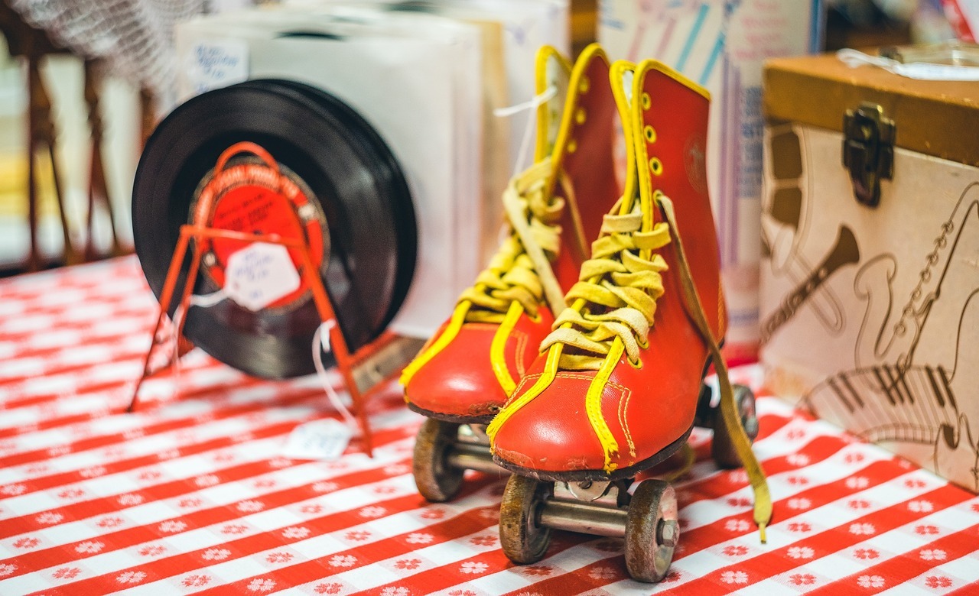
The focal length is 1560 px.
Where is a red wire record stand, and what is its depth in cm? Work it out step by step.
Position in the image: (306, 273)
Opposite edges: (188, 223), (379, 387)
Apparent size = √((379 − 188)² + (387 − 223)²) = 252 px
Real size ≈ 14.9 cm
Depth = focal length × real size / apparent size = 1560 × 14.9 / 252 = 92.2 cm
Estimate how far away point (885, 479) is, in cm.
88.0
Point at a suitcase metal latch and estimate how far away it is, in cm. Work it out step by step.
Position in the image: (867, 150)
Opposite edges: (866, 102), (870, 205)
Apparent size = √((870 − 866)² + (205 − 102)²) = 103 px
Real size ≈ 5.9 cm
Depth = focal length × real size / apparent size = 1560 × 5.9 / 103 = 89.4 cm
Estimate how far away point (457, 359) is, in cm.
81.1
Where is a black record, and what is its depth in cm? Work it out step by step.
Position in the image: (332, 186)
Opposite edges: (194, 98), (370, 338)
Apparent size = √((370 − 194)² + (338 − 98)²) = 298 px
Real size ≈ 17.8 cm
Depth = focal length × real size / apparent size = 1560 × 17.8 / 298 = 93.2 cm
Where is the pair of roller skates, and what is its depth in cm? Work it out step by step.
Position in the image: (590, 327)
Opposite edges: (539, 558), (633, 65)
Apparent size = √((633 − 539)² + (558 − 65)²) = 502 px
Real size ≈ 25.9 cm
Depth = focal length × real size / apparent size = 1560 × 25.9 / 502 = 80.5 cm
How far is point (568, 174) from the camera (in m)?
0.873
